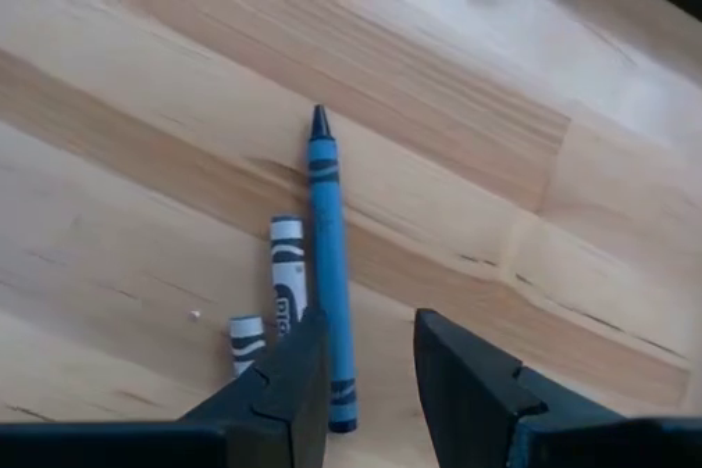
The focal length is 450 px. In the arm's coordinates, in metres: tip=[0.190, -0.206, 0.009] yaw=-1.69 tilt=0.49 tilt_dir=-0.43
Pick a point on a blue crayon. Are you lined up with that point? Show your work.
Blue crayon: pixel (332, 289)
Spot straight below the gripper: (360, 321)
Gap right in the image ≈ -0.009 m
Gap up in the image ≈ 0.009 m
Image right, in the arm's axes = (cos(yaw), sin(yaw)) = (cos(-1.69), sin(-1.69)) = (-0.119, -0.993)
Image up, in the arm's axes = (-sin(yaw), cos(yaw)) = (0.993, -0.119)
Move = gap right × image right + gap up × image up = -0.009 × (-0.119, -0.993) + 0.009 × (0.993, -0.119) = (0.010, 0.008) m
New position = tip + move = (0.190, -0.206) + (0.010, 0.008) = (0.200, -0.198) m
Distance to move = √(0.010² + 0.008²) = 0.013 m
Lined up (within 0.02 m)? 0.013 < 0.02, so yes
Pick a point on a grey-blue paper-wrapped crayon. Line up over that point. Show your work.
Grey-blue paper-wrapped crayon: pixel (287, 228)
Spot straight below the gripper: (360, 321)
Gap right in the image ≈ -0.022 m
Gap up in the image ≈ 0.026 m
Image right, in the arm's axes = (cos(yaw), sin(yaw)) = (cos(-1.69), sin(-1.69)) = (-0.119, -0.993)
Image up, in the arm's axes = (-sin(yaw), cos(yaw)) = (0.993, -0.119)
Move = gap right × image right + gap up × image up = -0.022 × (-0.119, -0.993) + 0.026 × (0.993, -0.119) = (0.028, 0.019) m
New position = tip + move = (0.190, -0.206) + (0.028, 0.019) = (0.218, -0.187) m
Distance to move = √(0.028² + 0.019²) = 0.034 m
Lined up before the move (within 0.02 m)? 0.034 ≥ 0.02, so no
